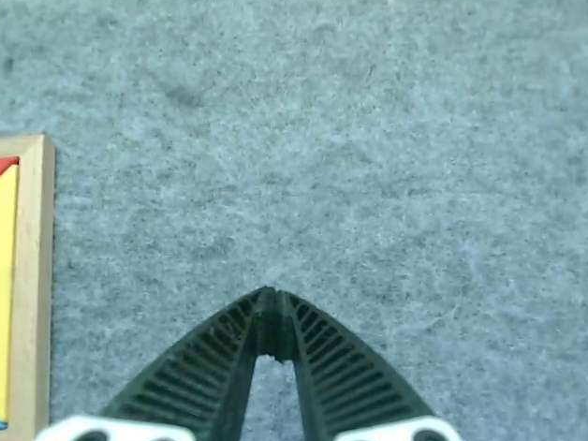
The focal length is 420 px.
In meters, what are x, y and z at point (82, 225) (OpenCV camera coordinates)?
(-0.084, 0.002, 0.170)

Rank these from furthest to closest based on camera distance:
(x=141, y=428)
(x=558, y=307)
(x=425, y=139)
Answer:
(x=425, y=139) > (x=558, y=307) > (x=141, y=428)

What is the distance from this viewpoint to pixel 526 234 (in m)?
0.164

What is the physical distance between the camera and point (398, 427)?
74 mm

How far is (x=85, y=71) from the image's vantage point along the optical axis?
0.189 meters

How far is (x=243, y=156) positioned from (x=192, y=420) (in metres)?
0.117

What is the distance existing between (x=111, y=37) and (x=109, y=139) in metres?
0.051

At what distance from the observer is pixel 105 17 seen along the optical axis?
0.197m

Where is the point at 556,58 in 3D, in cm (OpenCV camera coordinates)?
(11.7, -7.2, 18.6)

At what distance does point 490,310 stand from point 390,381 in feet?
0.288

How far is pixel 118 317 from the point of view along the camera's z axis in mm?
159

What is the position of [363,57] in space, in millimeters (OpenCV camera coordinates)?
(31, -73, 188)

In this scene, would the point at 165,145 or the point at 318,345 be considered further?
the point at 165,145

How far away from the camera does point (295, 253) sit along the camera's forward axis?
0.538 feet

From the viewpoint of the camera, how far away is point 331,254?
6.42 inches

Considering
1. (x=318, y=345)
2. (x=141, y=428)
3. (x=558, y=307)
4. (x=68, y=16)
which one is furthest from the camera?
(x=68, y=16)

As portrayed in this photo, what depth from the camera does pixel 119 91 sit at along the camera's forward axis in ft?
0.610

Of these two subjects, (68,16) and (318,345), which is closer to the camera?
(318,345)

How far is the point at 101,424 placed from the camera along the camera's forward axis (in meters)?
0.073

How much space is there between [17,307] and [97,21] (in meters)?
0.131

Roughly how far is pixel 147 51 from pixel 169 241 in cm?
8.9

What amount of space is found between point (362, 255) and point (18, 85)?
0.166 metres

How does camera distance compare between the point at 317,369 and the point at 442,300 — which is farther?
the point at 442,300
